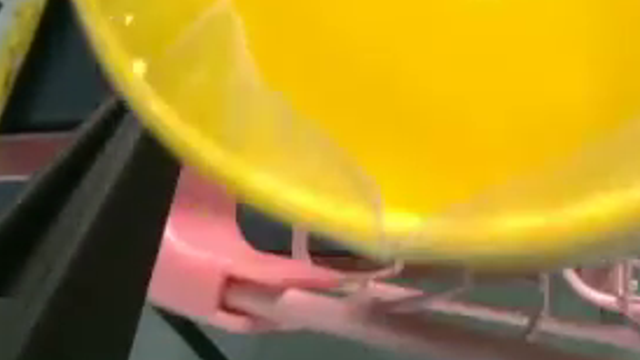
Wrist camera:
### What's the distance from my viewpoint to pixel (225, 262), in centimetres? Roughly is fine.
16

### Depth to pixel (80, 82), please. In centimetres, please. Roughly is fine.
48

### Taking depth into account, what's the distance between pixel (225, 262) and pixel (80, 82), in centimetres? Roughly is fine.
35

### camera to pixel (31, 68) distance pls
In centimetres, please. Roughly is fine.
50

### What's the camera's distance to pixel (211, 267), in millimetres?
161

